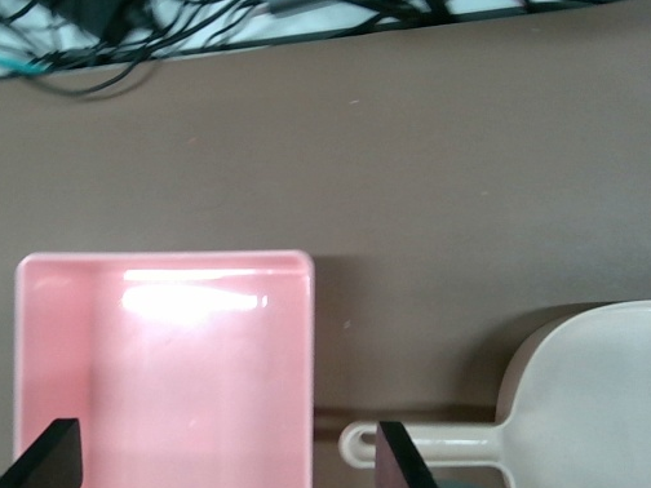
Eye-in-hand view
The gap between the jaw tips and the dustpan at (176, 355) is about 331 mm.
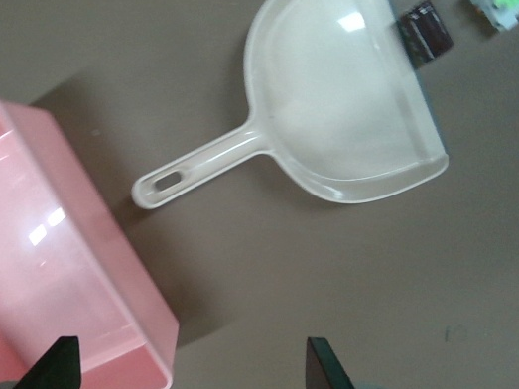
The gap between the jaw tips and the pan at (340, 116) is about 315 mm.
